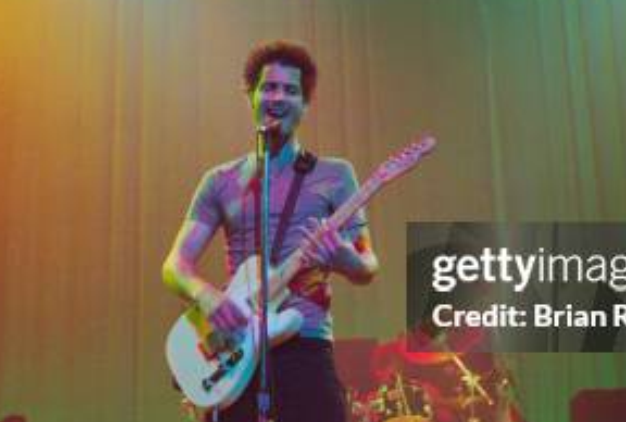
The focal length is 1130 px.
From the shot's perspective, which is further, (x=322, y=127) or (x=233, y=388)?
(x=322, y=127)

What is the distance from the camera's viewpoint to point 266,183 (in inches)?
137

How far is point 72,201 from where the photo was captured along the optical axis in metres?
8.12

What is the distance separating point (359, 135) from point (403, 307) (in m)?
1.27

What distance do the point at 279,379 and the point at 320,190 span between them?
662mm

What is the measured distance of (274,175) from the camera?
3.96m

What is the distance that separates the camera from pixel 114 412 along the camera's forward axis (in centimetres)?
783

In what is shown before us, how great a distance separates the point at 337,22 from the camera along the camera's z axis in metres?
8.21

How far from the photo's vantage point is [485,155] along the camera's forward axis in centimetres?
790

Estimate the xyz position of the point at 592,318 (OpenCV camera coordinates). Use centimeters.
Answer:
(185, 71, 758)

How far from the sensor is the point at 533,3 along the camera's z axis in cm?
805

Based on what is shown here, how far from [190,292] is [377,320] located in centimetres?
406

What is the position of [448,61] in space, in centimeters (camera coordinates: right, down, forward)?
(97, -107, 805)

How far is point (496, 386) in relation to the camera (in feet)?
22.2

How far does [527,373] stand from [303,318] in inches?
166

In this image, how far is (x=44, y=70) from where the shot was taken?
27.4 ft

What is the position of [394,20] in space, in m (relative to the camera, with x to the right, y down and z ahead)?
(0.59, -1.39, 8.15)

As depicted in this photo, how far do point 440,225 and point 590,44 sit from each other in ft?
5.54

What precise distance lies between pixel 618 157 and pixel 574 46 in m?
0.85

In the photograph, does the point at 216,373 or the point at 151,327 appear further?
the point at 151,327

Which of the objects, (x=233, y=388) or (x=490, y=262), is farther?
(x=490, y=262)
